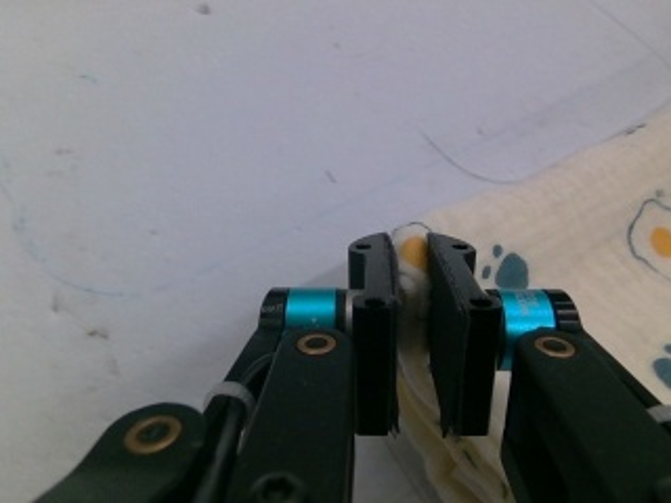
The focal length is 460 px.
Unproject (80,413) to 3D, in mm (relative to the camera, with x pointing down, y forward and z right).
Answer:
(40, 115, -62)

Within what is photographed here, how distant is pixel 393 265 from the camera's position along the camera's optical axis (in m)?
0.091

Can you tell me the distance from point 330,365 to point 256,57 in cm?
15.7

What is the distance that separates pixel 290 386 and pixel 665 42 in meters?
0.276

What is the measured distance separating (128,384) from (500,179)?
0.138 m

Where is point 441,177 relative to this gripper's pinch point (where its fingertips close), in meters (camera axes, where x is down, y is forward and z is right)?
(-0.035, 0.052, 0.022)

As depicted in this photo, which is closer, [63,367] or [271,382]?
[271,382]

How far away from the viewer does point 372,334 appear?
7.5cm

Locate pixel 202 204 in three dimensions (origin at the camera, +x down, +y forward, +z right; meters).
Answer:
(-0.015, 0.149, -0.042)

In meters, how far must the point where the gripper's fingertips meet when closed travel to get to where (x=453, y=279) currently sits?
0.030

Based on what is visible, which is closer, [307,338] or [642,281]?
[307,338]

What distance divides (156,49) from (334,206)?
0.326ft

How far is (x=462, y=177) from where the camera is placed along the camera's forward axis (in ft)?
0.543

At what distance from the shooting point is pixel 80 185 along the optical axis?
0.485 ft

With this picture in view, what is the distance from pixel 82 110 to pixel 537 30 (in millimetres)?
205

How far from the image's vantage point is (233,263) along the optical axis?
0.457 feet

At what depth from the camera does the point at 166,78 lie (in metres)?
0.175

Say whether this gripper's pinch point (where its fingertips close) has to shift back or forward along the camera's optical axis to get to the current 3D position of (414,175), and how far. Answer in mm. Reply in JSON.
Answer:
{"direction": "forward", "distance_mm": 51}

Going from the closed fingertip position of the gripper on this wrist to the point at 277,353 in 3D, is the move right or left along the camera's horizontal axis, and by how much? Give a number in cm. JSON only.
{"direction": "left", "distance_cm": 2.5}

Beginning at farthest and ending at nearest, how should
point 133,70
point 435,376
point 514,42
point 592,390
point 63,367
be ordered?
point 514,42
point 133,70
point 63,367
point 435,376
point 592,390

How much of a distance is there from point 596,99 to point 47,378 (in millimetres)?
229

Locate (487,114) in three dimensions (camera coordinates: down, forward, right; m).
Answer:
(-0.057, 0.184, 0.063)

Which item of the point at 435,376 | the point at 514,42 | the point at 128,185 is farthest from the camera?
the point at 514,42

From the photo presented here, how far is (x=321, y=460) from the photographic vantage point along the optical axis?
4.9cm

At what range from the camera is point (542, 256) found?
0.395 feet

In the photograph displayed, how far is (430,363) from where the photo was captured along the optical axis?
92mm

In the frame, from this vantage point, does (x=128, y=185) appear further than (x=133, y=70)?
No
